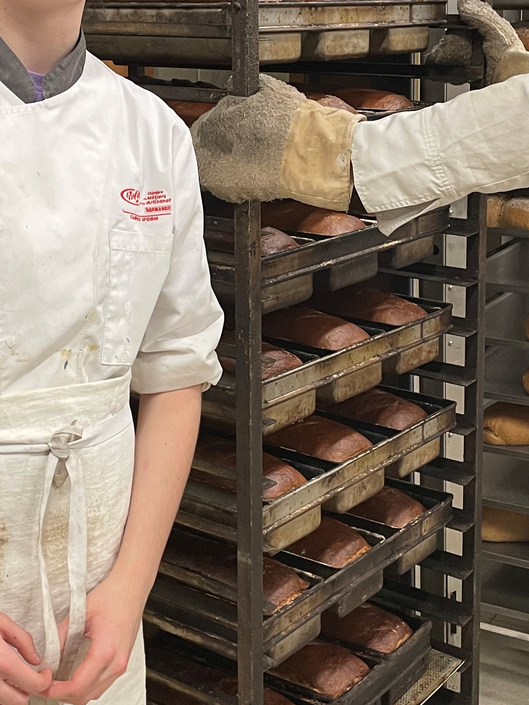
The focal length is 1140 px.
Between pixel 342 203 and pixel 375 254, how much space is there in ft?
1.67

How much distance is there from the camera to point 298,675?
2.10 meters

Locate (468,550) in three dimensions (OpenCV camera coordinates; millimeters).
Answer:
(404, 384, 2326)

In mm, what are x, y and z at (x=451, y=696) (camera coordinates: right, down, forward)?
(373, 675, 2387)

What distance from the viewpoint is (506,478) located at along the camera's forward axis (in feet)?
10.1

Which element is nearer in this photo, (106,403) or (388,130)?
(106,403)

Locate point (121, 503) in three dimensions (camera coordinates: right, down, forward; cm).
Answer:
(-17, 17, 138)

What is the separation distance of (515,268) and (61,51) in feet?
7.26

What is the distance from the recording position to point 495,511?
9.89 feet

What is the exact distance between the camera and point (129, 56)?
6.06 ft

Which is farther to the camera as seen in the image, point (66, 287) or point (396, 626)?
point (396, 626)

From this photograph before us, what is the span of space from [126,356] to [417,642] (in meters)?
1.13

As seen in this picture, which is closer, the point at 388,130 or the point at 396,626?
the point at 388,130

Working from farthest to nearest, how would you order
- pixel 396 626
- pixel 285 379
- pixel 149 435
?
pixel 396 626, pixel 285 379, pixel 149 435

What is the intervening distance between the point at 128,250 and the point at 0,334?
187 millimetres

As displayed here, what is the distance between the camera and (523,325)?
300 cm

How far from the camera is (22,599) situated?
130 centimetres

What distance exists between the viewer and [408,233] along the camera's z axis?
209cm

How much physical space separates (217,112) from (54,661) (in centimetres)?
77

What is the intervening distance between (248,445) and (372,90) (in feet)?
2.43

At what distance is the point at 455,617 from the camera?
91.7 inches

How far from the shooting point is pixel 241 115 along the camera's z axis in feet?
5.25

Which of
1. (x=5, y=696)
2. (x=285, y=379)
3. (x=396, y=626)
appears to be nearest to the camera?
(x=5, y=696)
